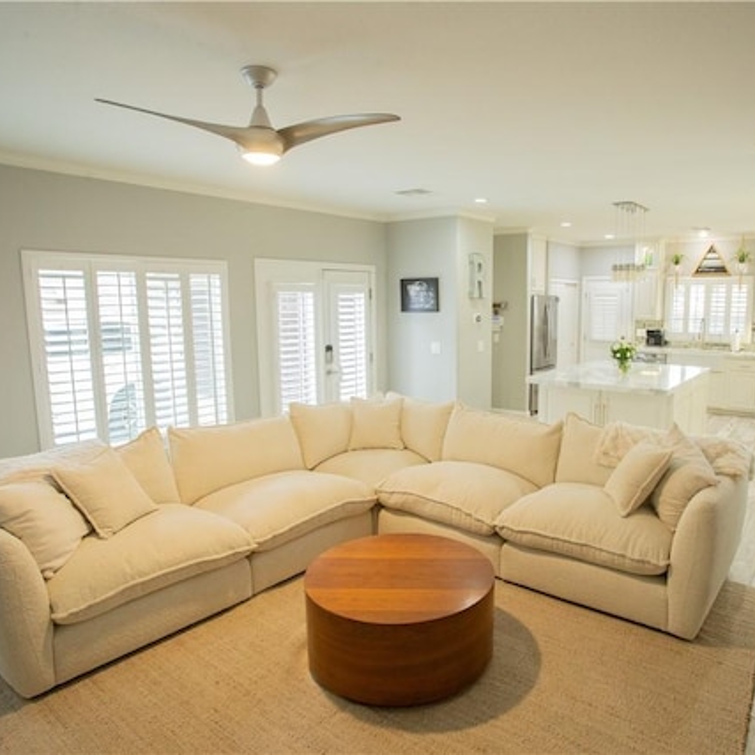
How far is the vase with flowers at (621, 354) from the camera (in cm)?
571.9
